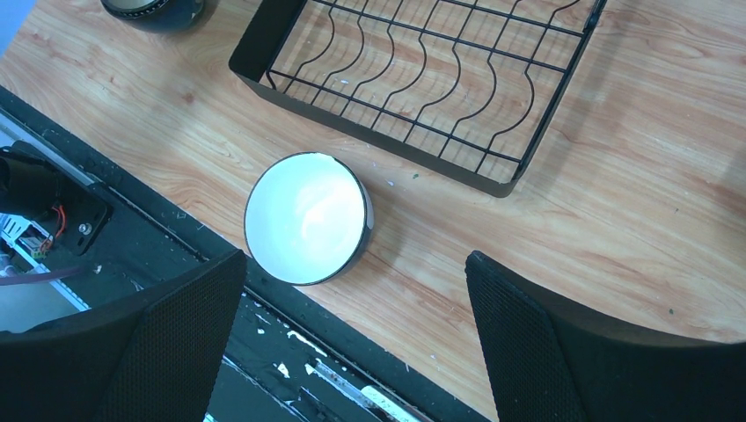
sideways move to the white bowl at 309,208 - left by 52 mm
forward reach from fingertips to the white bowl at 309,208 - 150 mm
